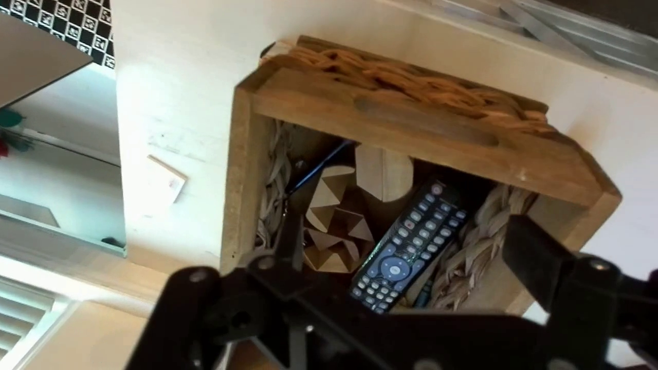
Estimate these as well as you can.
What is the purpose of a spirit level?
A spirit level is used to check whether a surface is horizontal or vertical.
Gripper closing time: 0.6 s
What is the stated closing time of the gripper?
0.6 s
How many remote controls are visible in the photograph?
One remote control.
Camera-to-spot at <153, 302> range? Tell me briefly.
That's 19.5 inches.
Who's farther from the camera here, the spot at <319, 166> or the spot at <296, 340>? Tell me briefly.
That would be the spot at <319, 166>.
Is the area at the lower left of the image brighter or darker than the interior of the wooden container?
The area at the lower left is brighter than the interior of the container.
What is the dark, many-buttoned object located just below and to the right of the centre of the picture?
It is a remote control.
